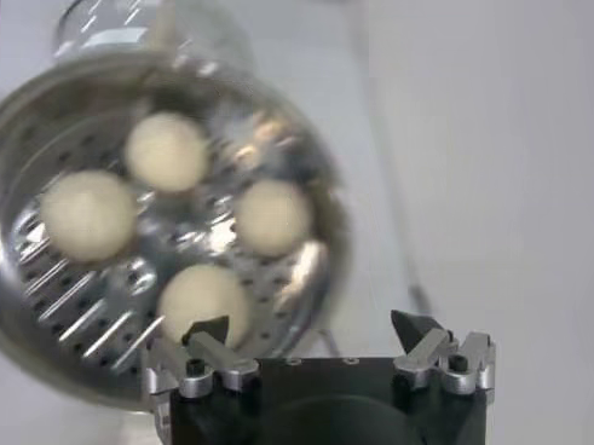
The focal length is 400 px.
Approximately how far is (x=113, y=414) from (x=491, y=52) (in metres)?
0.61

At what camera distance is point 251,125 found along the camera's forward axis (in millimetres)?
408

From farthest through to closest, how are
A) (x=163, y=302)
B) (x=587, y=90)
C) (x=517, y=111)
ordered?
(x=517, y=111)
(x=587, y=90)
(x=163, y=302)

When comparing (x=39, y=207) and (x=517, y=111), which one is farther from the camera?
(x=517, y=111)

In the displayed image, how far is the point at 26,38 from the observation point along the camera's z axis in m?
0.56

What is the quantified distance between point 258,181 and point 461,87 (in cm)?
32.4

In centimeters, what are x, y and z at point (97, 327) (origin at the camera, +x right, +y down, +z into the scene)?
(-16.4, 8.6, 32.4)

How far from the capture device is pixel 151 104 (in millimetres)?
393

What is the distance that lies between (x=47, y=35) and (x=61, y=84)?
345 millimetres

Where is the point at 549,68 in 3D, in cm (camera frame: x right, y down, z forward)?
(27.6, -16.8, 43.6)

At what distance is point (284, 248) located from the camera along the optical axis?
380 millimetres

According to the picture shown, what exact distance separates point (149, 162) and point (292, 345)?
20.4 centimetres

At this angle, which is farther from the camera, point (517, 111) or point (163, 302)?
point (517, 111)

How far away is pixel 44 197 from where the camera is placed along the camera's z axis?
0.32 metres

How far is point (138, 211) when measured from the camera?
1.214 feet

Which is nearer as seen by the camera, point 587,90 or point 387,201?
point 587,90

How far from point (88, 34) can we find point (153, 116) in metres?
0.32

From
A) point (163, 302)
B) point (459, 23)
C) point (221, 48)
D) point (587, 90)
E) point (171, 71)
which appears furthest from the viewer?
point (221, 48)

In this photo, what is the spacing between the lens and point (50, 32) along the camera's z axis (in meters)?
0.57

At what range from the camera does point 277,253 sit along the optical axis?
1.256ft

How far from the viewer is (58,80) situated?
31.3 centimetres

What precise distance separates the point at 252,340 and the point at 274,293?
1.94 inches

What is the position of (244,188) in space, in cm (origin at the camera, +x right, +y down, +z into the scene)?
(-5.3, -3.5, 41.0)
